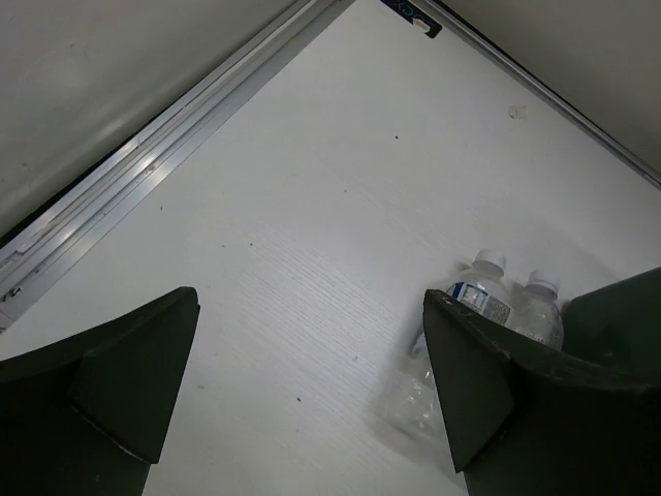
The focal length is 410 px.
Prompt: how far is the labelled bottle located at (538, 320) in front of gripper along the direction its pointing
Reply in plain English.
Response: The approach depth from the fingertips to the labelled bottle located at (538, 320) is about 11.3cm.

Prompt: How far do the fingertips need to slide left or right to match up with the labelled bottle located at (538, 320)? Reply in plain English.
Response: To be in line with the labelled bottle located at (538, 320), the fingertips should slide 21.1cm right.

